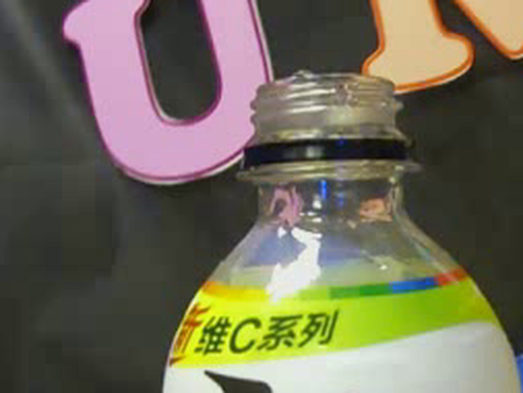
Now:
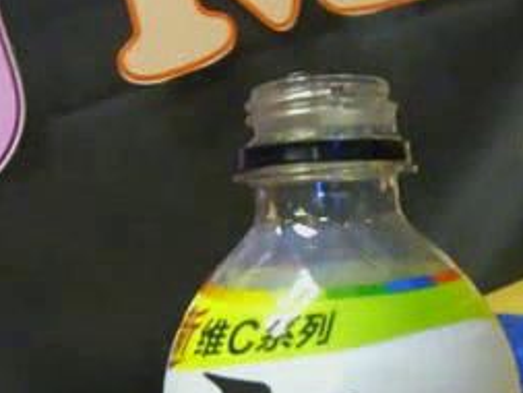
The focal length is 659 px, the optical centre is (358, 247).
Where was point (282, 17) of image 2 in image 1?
[516, 46]
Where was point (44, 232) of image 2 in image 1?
hidden
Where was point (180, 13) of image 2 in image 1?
[423, 32]
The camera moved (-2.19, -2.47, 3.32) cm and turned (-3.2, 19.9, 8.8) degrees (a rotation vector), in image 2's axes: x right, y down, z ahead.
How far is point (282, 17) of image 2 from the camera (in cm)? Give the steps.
Same point in image 1: (516, 46)
Lens distortion: too large to triangulate
Estimated depth: about 57.3 cm
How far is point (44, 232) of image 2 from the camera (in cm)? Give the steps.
Same point in image 1: hidden, so can't triangulate
Estimated depth: about 57.8 cm
